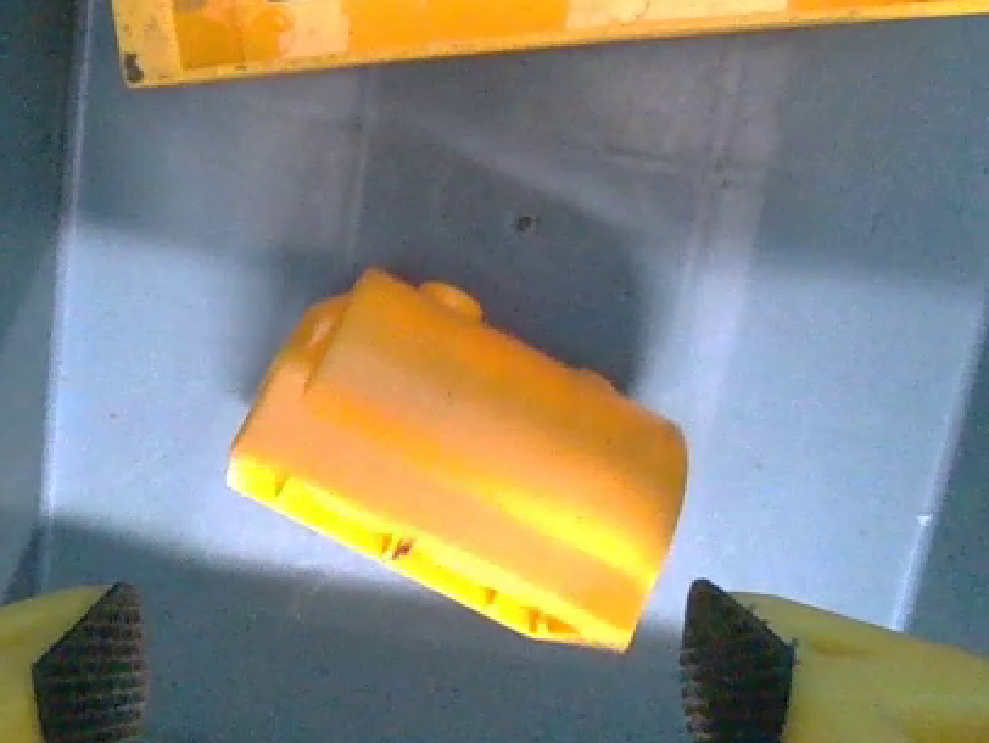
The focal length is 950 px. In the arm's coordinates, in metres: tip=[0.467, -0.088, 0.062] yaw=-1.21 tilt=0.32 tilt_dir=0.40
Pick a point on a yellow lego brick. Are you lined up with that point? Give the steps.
Yellow lego brick: pixel (464, 461)
Spot straight below the gripper: (417, 575)
Gap right in the picture ≈ 0.005 m
Gap up in the picture ≈ 0.013 m
Picture right, in the arm's axes = (cos(yaw), sin(yaw)) = (cos(-1.21), sin(-1.21)) = (0.353, -0.936)
Picture up, in the arm's axes = (-sin(yaw), cos(yaw)) = (0.936, 0.353)
Move = gap right * picture right + gap up * picture up = 0.005 * (0.353, -0.936) + 0.013 * (0.936, 0.353) = (0.014, 0.000) m
Target = tip + move = (0.467, -0.088) + (0.014, 0.000) = (0.481, -0.088) m
Distance to move = sqrt(0.014^2 + 0.000^2) = 0.014 m
Lined up (within 0.02 m)? 0.014 < 0.02, so yes
